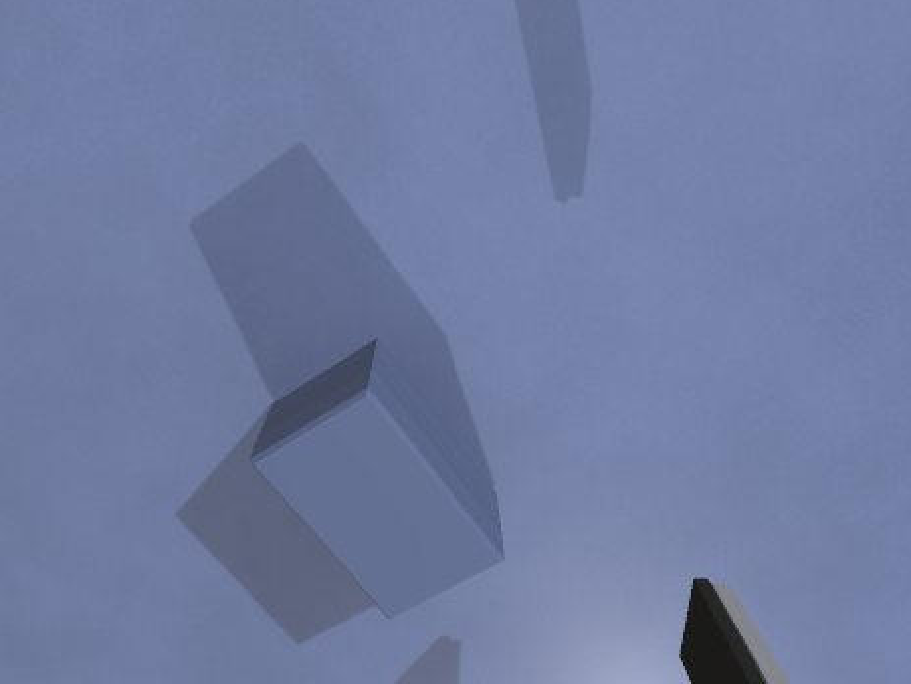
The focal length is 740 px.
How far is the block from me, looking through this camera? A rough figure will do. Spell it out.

Twelve centimetres

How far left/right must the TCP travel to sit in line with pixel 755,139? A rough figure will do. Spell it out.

Right by seven centimetres

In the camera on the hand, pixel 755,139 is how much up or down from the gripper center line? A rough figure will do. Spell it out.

Up by seven centimetres

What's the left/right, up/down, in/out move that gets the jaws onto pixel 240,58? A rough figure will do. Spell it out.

Left by two centimetres, then up by eight centimetres, then forward by four centimetres

